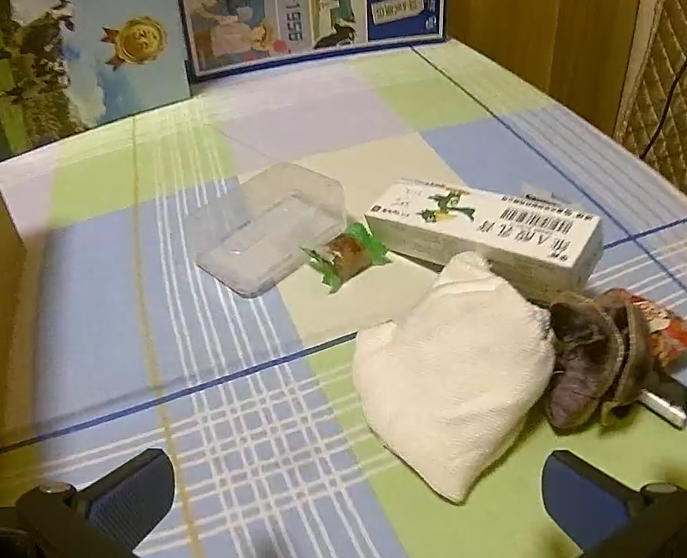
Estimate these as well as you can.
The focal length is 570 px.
Judging by depth only, is point column 481, row 493 nearer to the viewer than point column 299, row 255? Reply YES or NO.
YES.

At what distance from the camera does point column 673, row 132 appear?
Around 75.3 cm.

Can you tell if point column 628, row 11 is closer to the camera than point column 206, row 509? Reply YES or NO.
NO.

Could you tell me how far apart point column 206, row 509 and point column 481, row 493 really are?
Around 11.5 cm.

Checking: how far is point column 299, row 255 from point column 333, row 537?
Around 16.6 cm.

